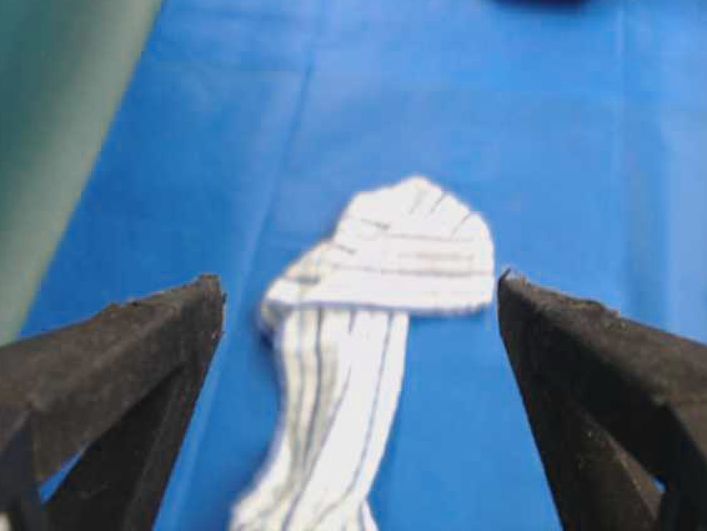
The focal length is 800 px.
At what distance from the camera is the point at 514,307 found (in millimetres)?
151

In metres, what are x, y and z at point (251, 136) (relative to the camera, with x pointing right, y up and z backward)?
(-0.089, 0.113, -0.696)

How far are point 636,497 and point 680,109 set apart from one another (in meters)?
0.64

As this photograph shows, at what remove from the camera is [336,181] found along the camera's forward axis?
666 mm

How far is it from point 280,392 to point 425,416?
3.97 inches

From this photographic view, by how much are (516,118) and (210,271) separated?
0.30m

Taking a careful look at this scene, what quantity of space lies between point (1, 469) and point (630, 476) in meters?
0.09

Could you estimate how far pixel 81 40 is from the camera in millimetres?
669

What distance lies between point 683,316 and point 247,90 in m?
0.42

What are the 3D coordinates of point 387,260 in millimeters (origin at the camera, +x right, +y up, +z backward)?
(26, 4, -601)

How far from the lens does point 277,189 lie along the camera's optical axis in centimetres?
66.1

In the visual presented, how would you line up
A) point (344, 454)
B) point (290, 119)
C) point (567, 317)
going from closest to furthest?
point (567, 317)
point (344, 454)
point (290, 119)

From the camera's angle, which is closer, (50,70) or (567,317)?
(567,317)

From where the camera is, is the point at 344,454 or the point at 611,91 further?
the point at 611,91

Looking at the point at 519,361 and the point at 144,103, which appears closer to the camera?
the point at 519,361

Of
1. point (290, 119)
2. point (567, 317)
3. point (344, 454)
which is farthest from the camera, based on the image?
point (290, 119)

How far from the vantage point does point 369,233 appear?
0.62 metres

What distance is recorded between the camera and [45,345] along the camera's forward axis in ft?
0.38

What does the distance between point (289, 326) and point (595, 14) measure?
0.44 m

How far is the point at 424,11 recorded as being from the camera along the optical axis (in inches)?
30.19

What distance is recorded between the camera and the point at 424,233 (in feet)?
2.03

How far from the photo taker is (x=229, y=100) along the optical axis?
721 millimetres

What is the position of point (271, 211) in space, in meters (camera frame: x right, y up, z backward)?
(-0.067, 0.044, -0.647)
